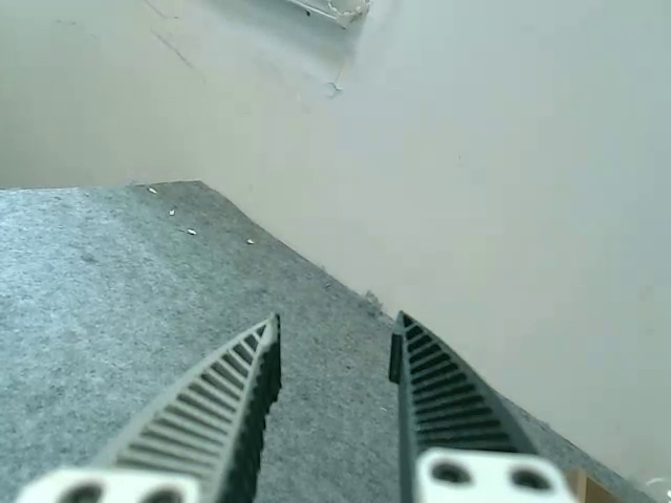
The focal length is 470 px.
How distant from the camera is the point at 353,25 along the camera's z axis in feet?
1.798

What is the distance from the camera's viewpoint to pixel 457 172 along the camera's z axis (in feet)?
1.730

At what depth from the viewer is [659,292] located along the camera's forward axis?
0.457 meters

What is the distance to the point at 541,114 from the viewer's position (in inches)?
18.55

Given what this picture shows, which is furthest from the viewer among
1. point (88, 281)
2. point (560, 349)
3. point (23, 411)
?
point (560, 349)

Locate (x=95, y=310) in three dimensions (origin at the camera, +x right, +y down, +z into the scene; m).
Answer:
(-0.183, 0.044, 0.366)

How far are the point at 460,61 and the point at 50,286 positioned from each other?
0.438 m

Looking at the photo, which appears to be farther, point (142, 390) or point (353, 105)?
point (353, 105)

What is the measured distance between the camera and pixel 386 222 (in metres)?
0.587

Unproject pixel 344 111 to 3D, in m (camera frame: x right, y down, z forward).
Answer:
(0.014, -0.174, 0.579)

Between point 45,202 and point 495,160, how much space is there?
45.4 cm

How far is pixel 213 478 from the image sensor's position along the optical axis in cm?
8.1

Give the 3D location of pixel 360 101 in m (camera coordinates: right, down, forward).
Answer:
(0.032, -0.182, 0.566)

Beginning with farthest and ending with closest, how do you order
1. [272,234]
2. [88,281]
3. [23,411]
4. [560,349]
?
1. [272,234]
2. [560,349]
3. [88,281]
4. [23,411]

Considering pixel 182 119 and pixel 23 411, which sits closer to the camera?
pixel 23 411

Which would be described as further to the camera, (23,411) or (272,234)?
(272,234)

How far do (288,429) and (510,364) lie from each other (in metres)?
0.311

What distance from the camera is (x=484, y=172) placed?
0.512m

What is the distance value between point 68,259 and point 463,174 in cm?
40.0

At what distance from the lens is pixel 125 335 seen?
35.7 centimetres

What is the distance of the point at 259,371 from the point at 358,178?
19.76 inches

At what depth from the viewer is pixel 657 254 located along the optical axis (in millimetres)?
450

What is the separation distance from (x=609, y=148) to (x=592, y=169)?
0.92 inches
